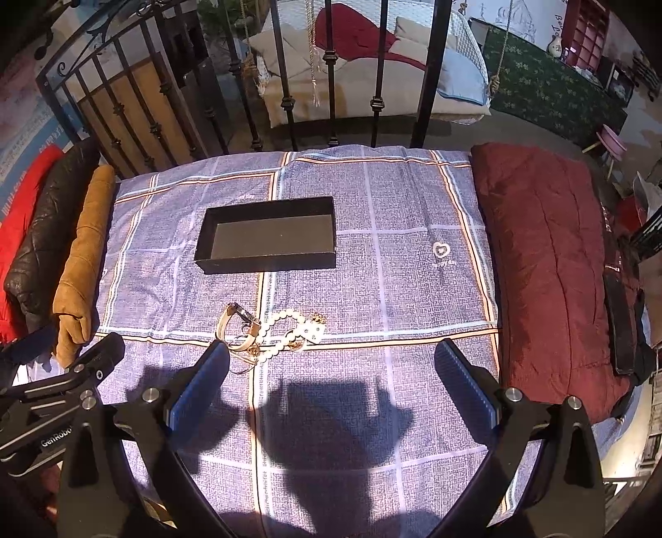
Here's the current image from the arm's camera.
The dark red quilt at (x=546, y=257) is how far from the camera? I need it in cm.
25 centimeters
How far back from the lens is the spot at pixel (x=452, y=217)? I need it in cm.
37 centimeters
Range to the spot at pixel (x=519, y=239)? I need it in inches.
11 inches
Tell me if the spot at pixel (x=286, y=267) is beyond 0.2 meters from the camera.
Yes
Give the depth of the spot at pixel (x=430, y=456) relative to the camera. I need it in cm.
22 centimeters
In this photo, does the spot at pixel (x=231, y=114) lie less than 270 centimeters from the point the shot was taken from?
Yes
